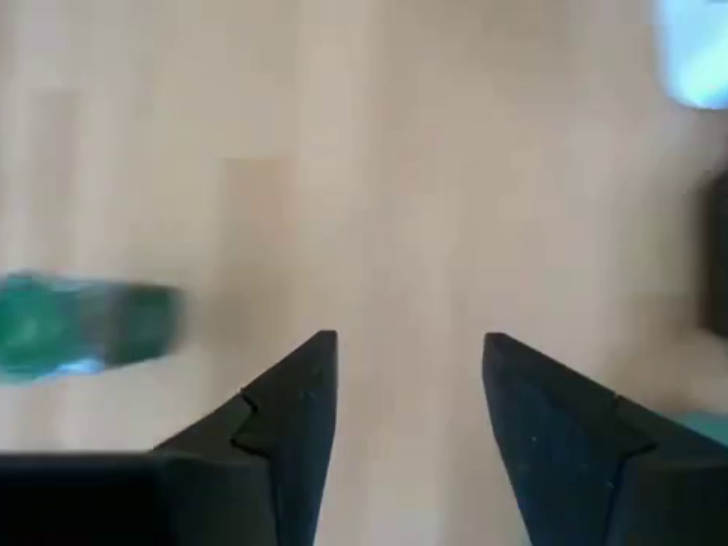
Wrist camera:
Input: For this image, determine the depth of point (533, 449). Use cm.
Output: 8.2 cm
Input: Depth reading at point (214, 138) (cm)?
Output: 30.4 cm
Input: How far off is point (185, 314) from whoever took this picture (cm)?
Output: 30.0 cm
Input: Depth of point (451, 379) from the viewer (cm)?
Output: 28.8 cm
Input: Point (191, 175) from point (610, 202), distance (cm)?
Output: 25.2 cm
